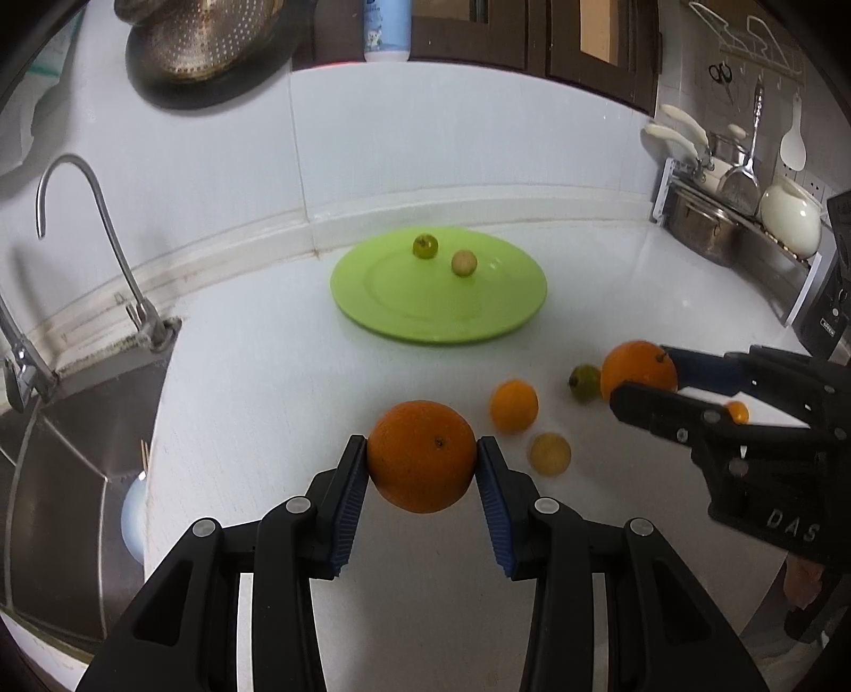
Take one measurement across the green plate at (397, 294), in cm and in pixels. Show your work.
Actual size ≈ 21.2 cm
Edge pixels: (330, 283), (546, 287)
Size in the image = √((546 − 330)² + (287 − 283)²) = 216 px
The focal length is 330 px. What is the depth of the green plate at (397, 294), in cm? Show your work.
Depth = focal length × actual size / size in the image = 330 × 21.2 / 216 = 32.4 cm
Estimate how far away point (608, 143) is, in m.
0.424
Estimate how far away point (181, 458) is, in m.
0.189
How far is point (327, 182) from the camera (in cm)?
35.4
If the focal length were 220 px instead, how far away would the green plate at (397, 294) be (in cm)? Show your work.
Depth = focal length × actual size / size in the image = 220 × 21.2 / 216 = 21.6 cm
